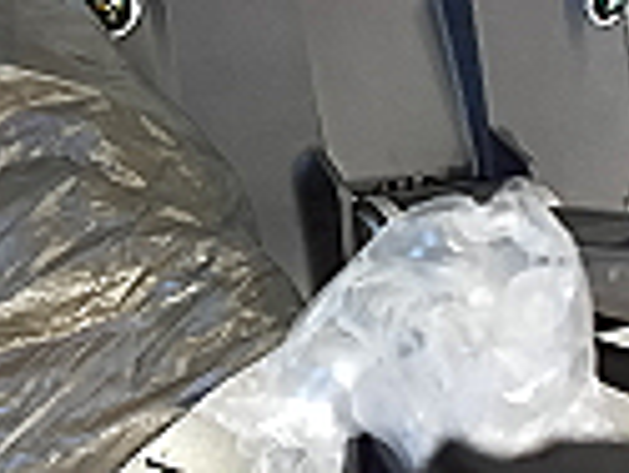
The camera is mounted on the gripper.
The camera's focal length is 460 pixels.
(1) Compute the depth of point [576, 138] in camera coordinates. (in inches) Round it.
Solution: 21
(2) Compute the depth of point [309, 113] in camera coordinates. (in inches) Round it.
Solution: 17
(3) Compute the depth of point [153, 57] in camera coordinates. (in inches) Round it.
Solution: 15
